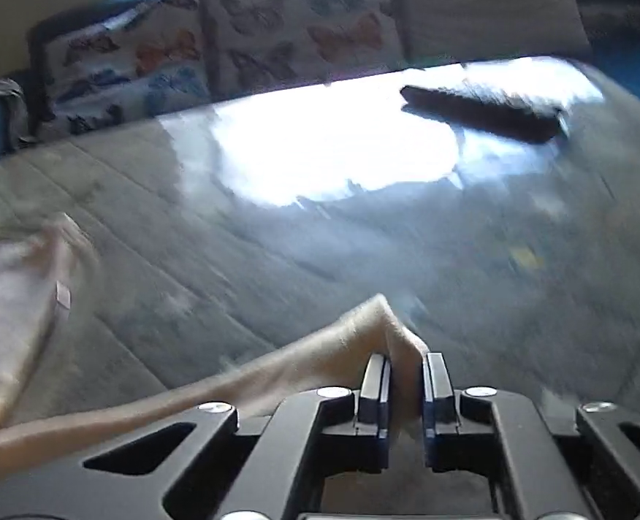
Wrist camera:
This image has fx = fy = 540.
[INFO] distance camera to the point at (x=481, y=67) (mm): 544
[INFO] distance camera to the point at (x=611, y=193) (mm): 322
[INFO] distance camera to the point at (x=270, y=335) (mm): 275
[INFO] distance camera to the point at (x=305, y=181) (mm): 401
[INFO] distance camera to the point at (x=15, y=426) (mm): 241
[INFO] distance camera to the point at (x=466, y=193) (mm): 351
